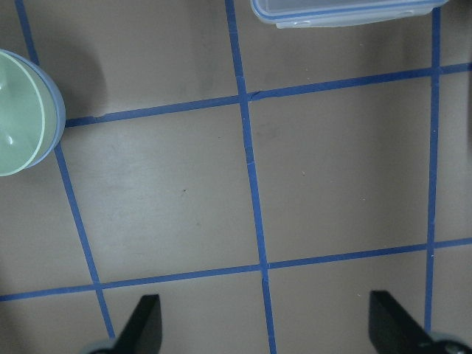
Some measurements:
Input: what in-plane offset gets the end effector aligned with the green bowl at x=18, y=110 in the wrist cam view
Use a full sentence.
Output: The horizontal and vertical correction to target the green bowl is 11.1 inches left and 4.3 inches up.
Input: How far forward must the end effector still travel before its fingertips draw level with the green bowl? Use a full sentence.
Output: In the gripper's forward direction, the gap from the tips to the green bowl measures 10.7 inches.
